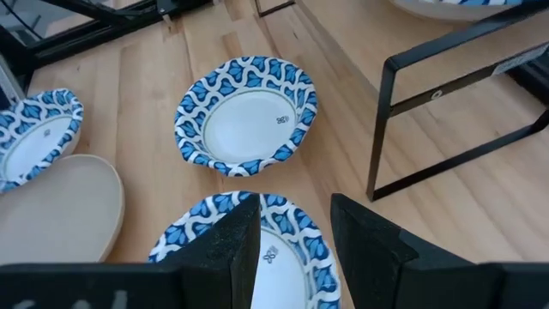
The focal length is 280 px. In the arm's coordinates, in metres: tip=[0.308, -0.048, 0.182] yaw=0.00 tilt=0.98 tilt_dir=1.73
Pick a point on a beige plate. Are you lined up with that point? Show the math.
Beige plate: pixel (62, 213)
Where the gripper would land if lowered straight down: (325, 278)
Error right in the picture ≈ -0.336 m
Error up in the picture ≈ 0.096 m
Picture right, in the arm's axes = (cos(yaw), sin(yaw)) = (cos(0.00), sin(0.00)) = (1.000, 0.000)
Picture up, in the arm's axes = (-sin(yaw), cos(yaw)) = (0.000, 1.000)
Move = error right * picture right + error up * picture up = -0.336 * (1.000, 0.000) + 0.096 * (0.000, 1.000) = (-0.336, 0.096) m
New position = tip + move = (0.308, -0.048) + (-0.336, 0.096) = (-0.028, 0.048) m
Length of the move = sqrt((-0.336)^2 + 0.096^2) = 0.349 m
Lined up (within 0.02 m)? 0.349 >= 0.02, so no
